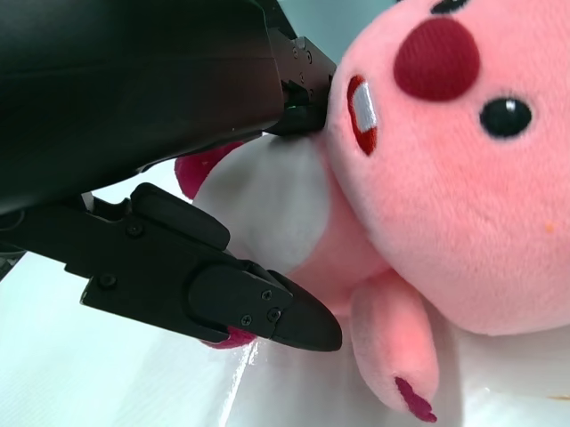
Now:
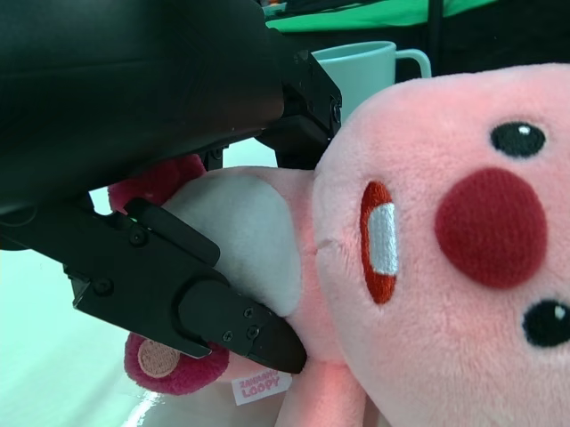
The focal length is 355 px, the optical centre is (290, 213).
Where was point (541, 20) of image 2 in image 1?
out of view
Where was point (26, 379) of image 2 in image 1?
[142, 360]
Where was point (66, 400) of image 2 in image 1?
[175, 372]
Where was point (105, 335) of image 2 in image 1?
hidden
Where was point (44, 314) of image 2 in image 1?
hidden
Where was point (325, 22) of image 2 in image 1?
out of view
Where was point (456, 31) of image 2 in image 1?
out of view
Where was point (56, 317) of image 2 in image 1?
hidden
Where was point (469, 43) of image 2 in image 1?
out of view
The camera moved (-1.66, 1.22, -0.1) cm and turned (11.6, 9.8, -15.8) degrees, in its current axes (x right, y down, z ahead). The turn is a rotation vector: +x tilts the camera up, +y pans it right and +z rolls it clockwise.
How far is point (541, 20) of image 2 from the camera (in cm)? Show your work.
In image 1: out of view, so can't triangulate
Depth ≈ 54.4 cm
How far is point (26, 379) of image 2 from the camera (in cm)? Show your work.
In image 1: (142, 360)
Lens distortion: small
Corrected for the turn = (142, 360) rotated by (-11.6, -9.8, 15.8) degrees = (-12, 407)
Disparity in x = -12 − 26 = -38 px
Pixels from centre = -12 − 290 = -302 px
Depth = (focal length × move right − pixels from centre × move ahead) / disparity = (355 × (-1.66) − (-302) × (-0.1)) / (-38) = (-589.3 − 30.2) / (-38) = -619.5 / (-38) = 16.3 cm
